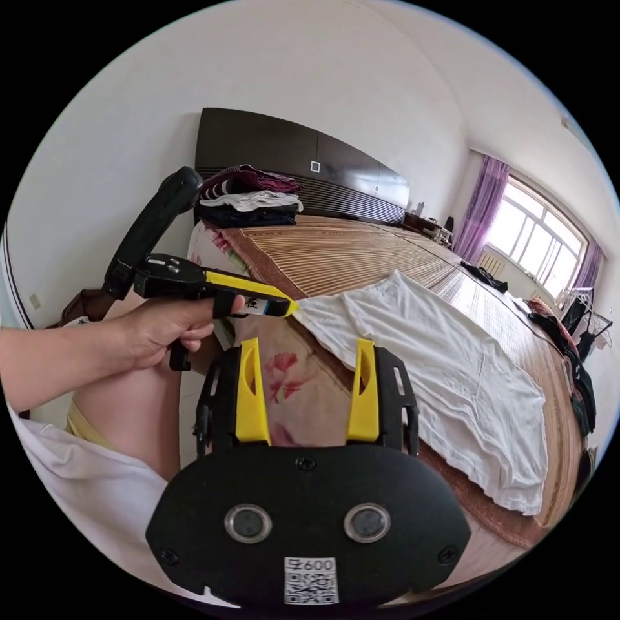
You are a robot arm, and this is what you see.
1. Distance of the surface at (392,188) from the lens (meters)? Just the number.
1.587
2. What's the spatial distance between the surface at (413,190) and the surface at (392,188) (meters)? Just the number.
0.629
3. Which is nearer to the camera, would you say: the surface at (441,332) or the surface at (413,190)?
surface at (441,332)
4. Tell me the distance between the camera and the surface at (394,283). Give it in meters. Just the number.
0.463
